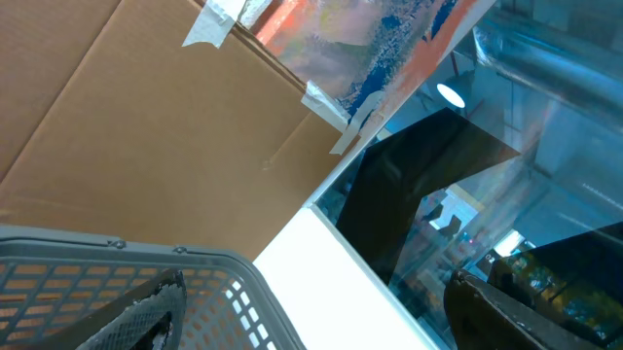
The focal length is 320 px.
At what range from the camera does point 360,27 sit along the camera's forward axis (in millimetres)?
612

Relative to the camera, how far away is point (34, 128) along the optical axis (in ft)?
1.297

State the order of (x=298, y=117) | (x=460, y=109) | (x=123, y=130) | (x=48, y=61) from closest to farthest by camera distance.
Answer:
(x=48, y=61) → (x=123, y=130) → (x=298, y=117) → (x=460, y=109)

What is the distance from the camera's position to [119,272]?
1.444 ft

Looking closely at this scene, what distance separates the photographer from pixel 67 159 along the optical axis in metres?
0.441

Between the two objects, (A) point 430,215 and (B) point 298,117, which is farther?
(A) point 430,215

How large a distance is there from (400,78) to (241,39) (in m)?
0.448

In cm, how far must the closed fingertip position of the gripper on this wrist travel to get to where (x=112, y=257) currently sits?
42.6

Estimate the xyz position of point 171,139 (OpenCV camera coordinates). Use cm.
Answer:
(-23.3, -5.9, 51.6)

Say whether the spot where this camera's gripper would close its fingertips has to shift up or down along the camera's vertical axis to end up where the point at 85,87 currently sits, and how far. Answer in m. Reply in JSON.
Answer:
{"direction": "up", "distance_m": 0.147}

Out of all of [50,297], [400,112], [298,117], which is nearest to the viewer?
[50,297]

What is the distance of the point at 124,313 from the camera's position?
68 mm

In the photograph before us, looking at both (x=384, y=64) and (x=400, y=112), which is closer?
(x=384, y=64)

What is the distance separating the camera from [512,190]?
0.683 m

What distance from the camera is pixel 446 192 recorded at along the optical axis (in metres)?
0.750

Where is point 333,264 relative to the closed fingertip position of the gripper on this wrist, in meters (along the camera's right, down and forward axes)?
(0.050, 0.194, 0.711)

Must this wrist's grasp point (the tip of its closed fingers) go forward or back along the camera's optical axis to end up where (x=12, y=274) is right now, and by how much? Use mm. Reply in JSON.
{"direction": "forward", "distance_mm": 253}

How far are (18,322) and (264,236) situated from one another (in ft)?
1.751

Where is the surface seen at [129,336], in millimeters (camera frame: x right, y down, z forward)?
(-42, 37, 71)

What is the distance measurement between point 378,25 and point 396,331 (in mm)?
649

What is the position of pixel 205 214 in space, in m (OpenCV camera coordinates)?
(-0.232, 0.083, 0.677)

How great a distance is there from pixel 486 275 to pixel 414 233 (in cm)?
17.2

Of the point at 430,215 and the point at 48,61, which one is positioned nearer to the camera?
the point at 48,61

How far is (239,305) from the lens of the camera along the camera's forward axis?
584 millimetres

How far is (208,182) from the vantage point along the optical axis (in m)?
0.622

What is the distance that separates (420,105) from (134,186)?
2.297 feet

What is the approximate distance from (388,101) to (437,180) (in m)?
0.236
